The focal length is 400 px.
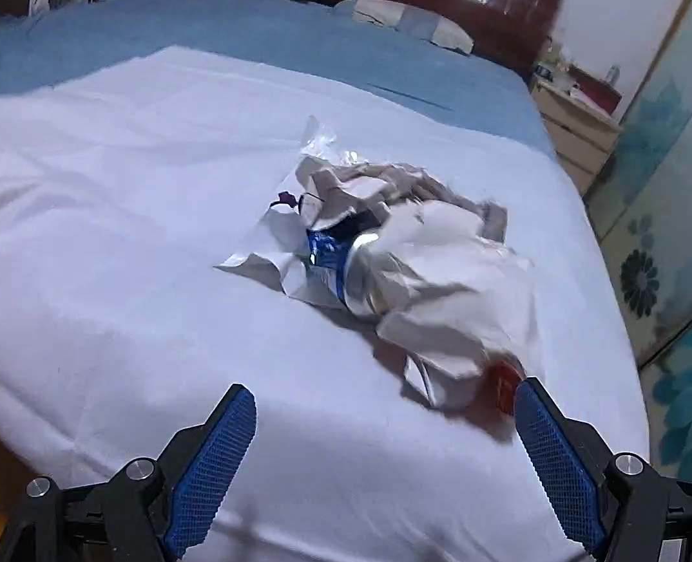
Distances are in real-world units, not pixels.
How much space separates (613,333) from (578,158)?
1715 mm

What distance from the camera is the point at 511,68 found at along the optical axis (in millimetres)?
1613

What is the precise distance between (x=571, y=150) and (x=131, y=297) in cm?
195.7

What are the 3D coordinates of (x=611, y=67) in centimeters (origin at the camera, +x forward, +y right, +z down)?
(154.5, 138.4, -116.9)

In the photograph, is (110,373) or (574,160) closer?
(110,373)

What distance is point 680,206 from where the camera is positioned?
102.5 cm

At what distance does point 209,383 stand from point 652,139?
6.527ft

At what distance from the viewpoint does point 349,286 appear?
0.653 feet

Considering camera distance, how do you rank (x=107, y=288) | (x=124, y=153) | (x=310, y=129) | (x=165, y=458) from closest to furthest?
(x=165, y=458) → (x=107, y=288) → (x=124, y=153) → (x=310, y=129)

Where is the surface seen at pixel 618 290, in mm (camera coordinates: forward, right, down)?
(1287, 1058, 32)

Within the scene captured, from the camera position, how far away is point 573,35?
60.25 inches

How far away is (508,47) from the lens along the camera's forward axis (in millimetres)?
1578

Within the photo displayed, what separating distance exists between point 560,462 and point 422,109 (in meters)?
0.690

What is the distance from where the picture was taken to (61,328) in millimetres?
172

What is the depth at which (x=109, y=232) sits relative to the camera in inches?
9.20

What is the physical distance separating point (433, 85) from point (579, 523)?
0.929 m

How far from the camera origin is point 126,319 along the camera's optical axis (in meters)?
0.186

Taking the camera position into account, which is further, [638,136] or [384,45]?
[638,136]

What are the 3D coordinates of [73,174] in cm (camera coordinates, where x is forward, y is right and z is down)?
(27.3, -23.5, -9.1)

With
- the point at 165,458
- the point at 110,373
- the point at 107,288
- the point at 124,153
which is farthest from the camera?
the point at 124,153

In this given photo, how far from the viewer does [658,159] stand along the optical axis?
4.077ft

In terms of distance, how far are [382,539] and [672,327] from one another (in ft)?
4.045

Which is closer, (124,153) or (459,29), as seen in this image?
(124,153)
